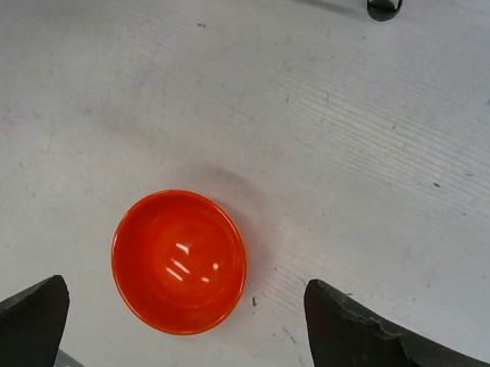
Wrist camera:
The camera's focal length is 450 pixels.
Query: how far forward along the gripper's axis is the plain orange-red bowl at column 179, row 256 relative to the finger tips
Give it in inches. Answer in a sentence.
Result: Only counting the approach direction, the plain orange-red bowl is forward of the fingertip plane by 5.5 in.
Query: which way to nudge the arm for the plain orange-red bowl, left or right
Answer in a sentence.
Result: Aligning the TCP with the plain orange-red bowl requires a shift to the left.
